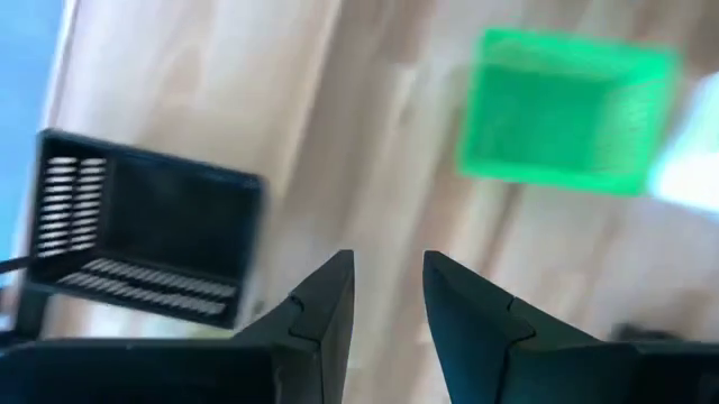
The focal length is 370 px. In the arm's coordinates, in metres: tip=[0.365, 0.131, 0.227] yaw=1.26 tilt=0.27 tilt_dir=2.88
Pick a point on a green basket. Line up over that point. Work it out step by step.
Green basket: at (570, 94)
Spot straight below the gripper: (377, 205)
Offset right in the picture ≈ 0.179 m
Offset up in the picture ≈ 0.103 m
Picture right, in the arm's axes = (cos(yaw), sin(yaw)) = (cos(1.26), sin(1.26)) = (0.306, 0.952)
Picture up, in the arm's axes = (-sin(yaw), cos(yaw)) = (-0.952, 0.306)
Move = offset right * picture right + offset up * picture up = 0.179 * (0.306, 0.952) + 0.103 * (-0.952, 0.306) = (-0.043, 0.202) m
Target = tip + move = (0.365, 0.131) + (-0.043, 0.202) = (0.322, 0.333) m
Distance to move = sqrt((-0.043)^2 + 0.202^2) = 0.207 m
Lined up to begin with (within 0.02 m)? 0.207 >= 0.02, so no
